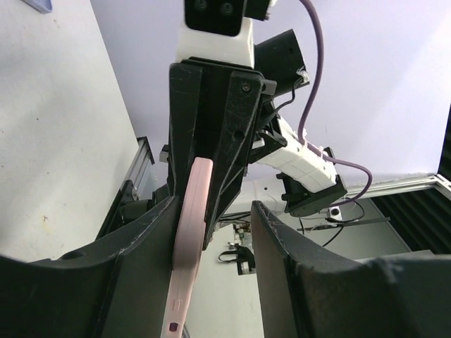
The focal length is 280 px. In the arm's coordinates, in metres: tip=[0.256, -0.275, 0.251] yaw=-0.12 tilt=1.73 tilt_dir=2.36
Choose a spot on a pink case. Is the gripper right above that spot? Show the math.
Pink case: at (192, 224)
Going straight down, the gripper lands at: (207, 205)
Gap right in the picture: about 0.007 m (as if seen from straight overhead; perspective puts the point's pixel left of the landing spot)
Gap up in the picture: about -0.015 m
Picture right, in the arm's axes = (cos(yaw), sin(yaw)) = (cos(-0.12), sin(-0.12)) = (0.993, -0.120)
Picture up, in the arm's axes = (-sin(yaw), cos(yaw)) = (0.120, 0.993)
Move = gap right * picture right + gap up * picture up = 0.007 * (0.993, -0.120) + (-0.015) * (0.120, 0.993) = (0.005, -0.016) m
New position = tip + move = (0.256, -0.275) + (0.005, -0.016) = (0.261, -0.291) m
Length of the move = sqrt(0.005^2 + (-0.016)^2) = 0.017 m
Lined up (within 0.02 m)? 0.017 < 0.02, so yes
